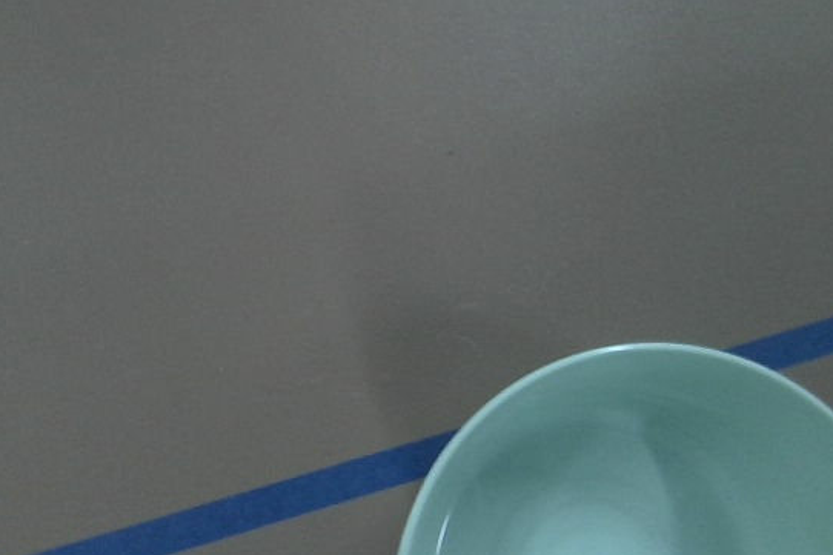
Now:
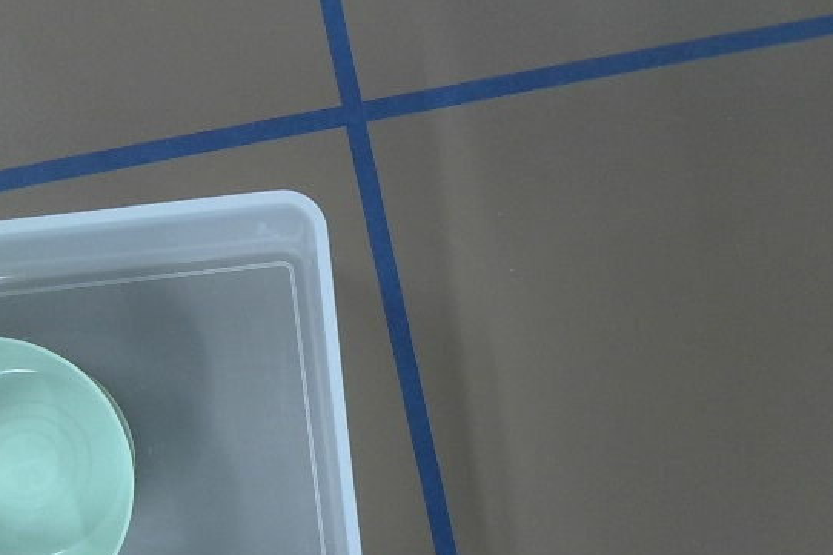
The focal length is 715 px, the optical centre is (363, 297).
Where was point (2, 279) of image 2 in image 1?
out of view
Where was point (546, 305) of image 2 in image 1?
out of view
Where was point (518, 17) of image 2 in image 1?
out of view
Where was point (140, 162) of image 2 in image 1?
out of view
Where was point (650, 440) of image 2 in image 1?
out of view
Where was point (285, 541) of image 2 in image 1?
out of view
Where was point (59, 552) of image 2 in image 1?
out of view
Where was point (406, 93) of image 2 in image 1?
out of view
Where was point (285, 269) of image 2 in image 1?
out of view
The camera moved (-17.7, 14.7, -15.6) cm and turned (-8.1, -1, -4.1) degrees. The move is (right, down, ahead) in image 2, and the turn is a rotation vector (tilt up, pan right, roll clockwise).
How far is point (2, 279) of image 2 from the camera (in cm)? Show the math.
Same point in image 1: out of view, so can't triangulate
Estimated depth ~ 32.5 cm
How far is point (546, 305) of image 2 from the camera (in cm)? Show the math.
Same point in image 1: out of view, so can't triangulate
Estimated depth ~ 34.2 cm
